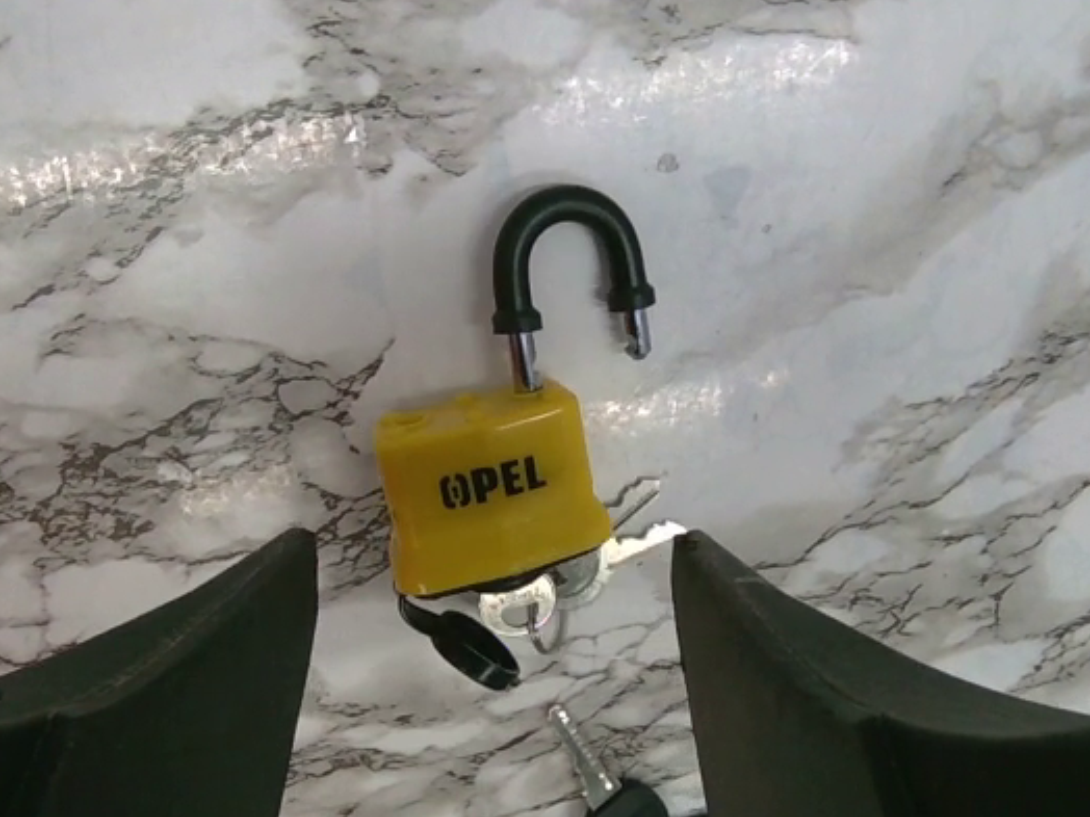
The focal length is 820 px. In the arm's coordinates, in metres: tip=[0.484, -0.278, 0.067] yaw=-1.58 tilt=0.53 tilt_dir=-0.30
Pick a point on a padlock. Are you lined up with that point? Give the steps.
Padlock: at (487, 470)
Spot straight below the gripper: (484, 498)
Gap right in the image ≈ 0.001 m
Gap up in the image ≈ 0.006 m
Image right, in the arm's axes = (cos(yaw), sin(yaw)) = (cos(-1.58), sin(-1.58)) = (-0.009, -1.000)
Image up, in the arm's axes = (-sin(yaw), cos(yaw)) = (1.000, -0.009)
Move = gap right * image right + gap up * image up = 0.001 * (-0.009, -1.000) + 0.006 * (1.000, -0.009) = (0.006, -0.001) m
Target = tip + move = (0.484, -0.278) + (0.006, -0.001) = (0.490, -0.279) m
Length of the move = sqrt(0.006^2 + (-0.001)^2) = 0.006 m
Lined up (within 0.02 m)? 0.006 < 0.02, so yes
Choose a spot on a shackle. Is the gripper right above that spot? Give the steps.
Shackle: at (560, 204)
Spot straight below the gripper: (484, 498)
Gap right in the image ≈ 0.019 m
Gap up in the image ≈ 0.057 m
Image right, in the arm's axes = (cos(yaw), sin(yaw)) = (cos(-1.58), sin(-1.58)) = (-0.009, -1.000)
Image up, in the arm's axes = (-sin(yaw), cos(yaw)) = (1.000, -0.009)
Move = gap right * image right + gap up * image up = 0.019 * (-0.009, -1.000) + 0.057 * (1.000, -0.009) = (0.057, -0.020) m
Target = tip + move = (0.484, -0.278) + (0.057, -0.020) = (0.541, -0.298) m
Length of the move = sqrt(0.057^2 + (-0.020)^2) = 0.060 m
Lined up (within 0.02 m)? 0.060 >= 0.02, so no
